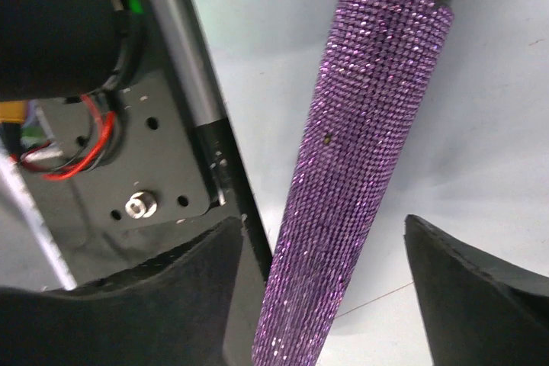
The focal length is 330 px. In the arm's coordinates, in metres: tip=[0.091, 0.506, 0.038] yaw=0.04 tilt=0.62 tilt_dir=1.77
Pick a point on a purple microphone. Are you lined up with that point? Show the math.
Purple microphone: pixel (386, 36)
Going straight down, the gripper lands at: (322, 222)
Offset right in the picture ≈ 0.024 m
Offset up in the picture ≈ 0.074 m
Picture right, in the arm's axes = (cos(yaw), sin(yaw)) = (cos(0.04), sin(0.04)) = (0.999, 0.040)
Picture up, in the arm's axes = (-sin(yaw), cos(yaw)) = (-0.040, 0.999)
Move = offset right × picture right + offset up × picture up = 0.024 × (0.999, 0.040) + 0.074 × (-0.040, 0.999) = (0.021, 0.075) m
Goal = tip + move = (0.091, 0.506) + (0.021, 0.075) = (0.112, 0.581) m
Length of the move = √(0.021² + 0.075²) = 0.078 m
Lined up (within 0.02 m)? 0.078 ≥ 0.02, so no
